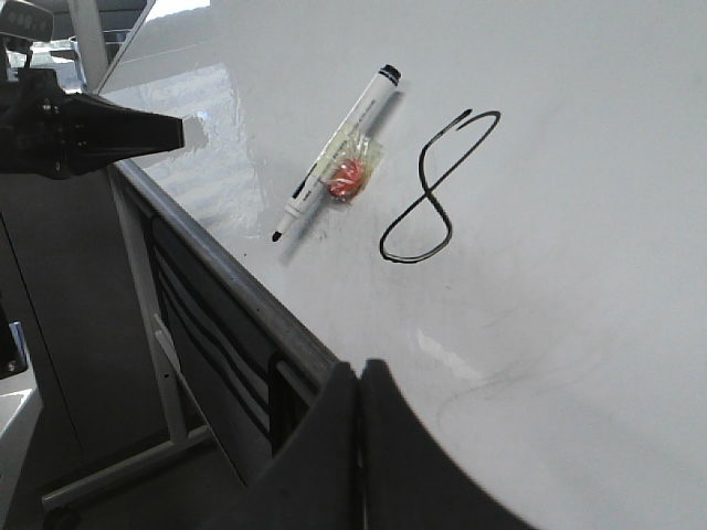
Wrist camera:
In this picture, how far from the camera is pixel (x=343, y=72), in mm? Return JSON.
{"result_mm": 433}
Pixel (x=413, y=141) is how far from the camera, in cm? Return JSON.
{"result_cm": 34.4}
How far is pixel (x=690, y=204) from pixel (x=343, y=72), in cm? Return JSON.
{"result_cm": 28.6}
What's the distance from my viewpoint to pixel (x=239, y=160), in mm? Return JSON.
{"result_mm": 493}
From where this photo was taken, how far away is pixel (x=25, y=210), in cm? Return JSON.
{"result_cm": 94.6}
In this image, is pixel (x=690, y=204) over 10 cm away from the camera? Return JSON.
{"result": true}
